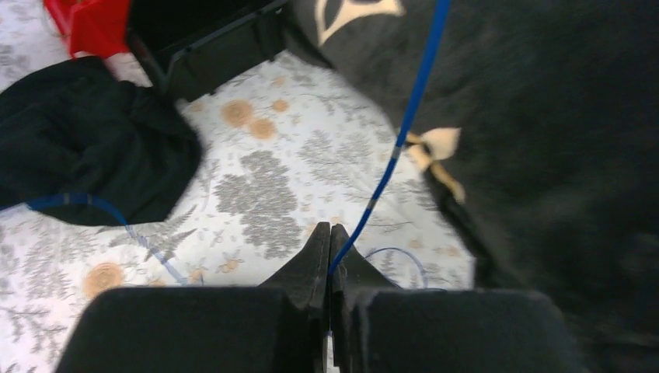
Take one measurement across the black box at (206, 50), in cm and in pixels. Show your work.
Real size ≈ 18.3 cm
Edge pixels: (131, 50), (281, 50)
Size in the image = 281 − 131 = 150 px
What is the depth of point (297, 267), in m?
0.093
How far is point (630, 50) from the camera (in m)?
0.198
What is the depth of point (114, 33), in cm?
42.1
